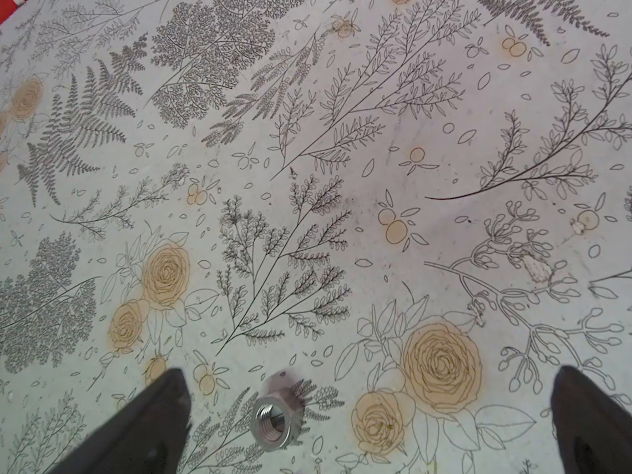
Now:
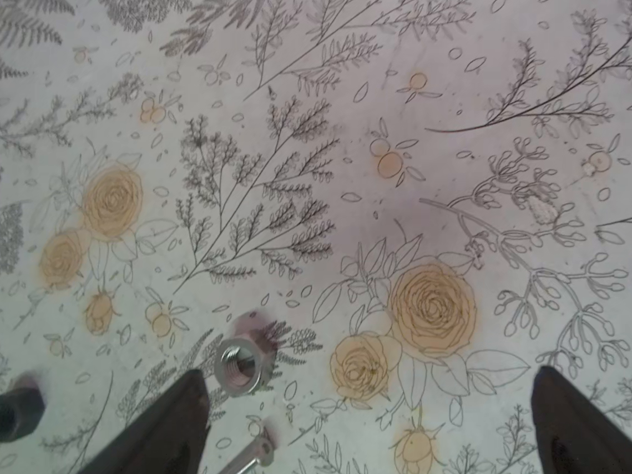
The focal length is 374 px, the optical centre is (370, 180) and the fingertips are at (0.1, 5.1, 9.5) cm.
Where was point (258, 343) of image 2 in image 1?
[287, 401]
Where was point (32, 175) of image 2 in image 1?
[103, 254]
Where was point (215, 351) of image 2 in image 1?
[252, 408]
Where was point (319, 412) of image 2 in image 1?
[343, 466]
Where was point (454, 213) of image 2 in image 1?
[456, 275]
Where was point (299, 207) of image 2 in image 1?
[319, 273]
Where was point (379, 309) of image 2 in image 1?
[393, 367]
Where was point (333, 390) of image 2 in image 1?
[355, 445]
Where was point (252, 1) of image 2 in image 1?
[275, 95]
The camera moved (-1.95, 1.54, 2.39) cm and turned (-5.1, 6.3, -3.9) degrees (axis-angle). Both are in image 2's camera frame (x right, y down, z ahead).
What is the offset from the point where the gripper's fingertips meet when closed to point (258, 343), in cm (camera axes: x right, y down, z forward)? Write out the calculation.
Match in image 1: (287, 401)
Lens distortion: small
Corrected for the turn = (287, 401) rotated by (5.1, -6.3, 3.9) degrees = (234, 357)
Disparity in x = 234 - 258 = -24 px
Pixels from centre = 234 - 370 = -136 px
Depth = (focal length * move right - pixels from centre * move ahead) / disparity = (374 * (-1.95) - (-136) * 2.39) / (-24) = (-729.3 - (-325.04)) / (-24) = -404.26 / (-24) = 16.8 cm
Right of the camera ≈ -5.0 cm
Down from the camera ≈ 6.9 cm
Offset = (right, down, depth) - fingertips = (-5.0, 6.9, 16.8) - (0.1, 5.1, 9.5) = (-5.1, 1.8, 7.3) cm
Between the fingers? no
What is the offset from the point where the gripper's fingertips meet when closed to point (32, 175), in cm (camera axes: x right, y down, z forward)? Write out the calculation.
Match in image 1: (103, 254)
Lens distortion: small, but non-square pixels can throw off triangulation
Depth ≈ 22.5 cm
Right of the camera = (x - centre x) * depth / focal length = (32 - 370) * 22.5 / 374 = -20.3 cm
Down from the camera = (y - centre y) * depth / focal length = (175 - 180) * 22.5 / 374 = -0.3 cm
Offset = (right, down, depth) - fingertips = (-20.3, -0.3, 22.5) - (0.1, 5.1, 9.5) = (-20.4, -5.4, 13.0) cm
Between the fingers? no
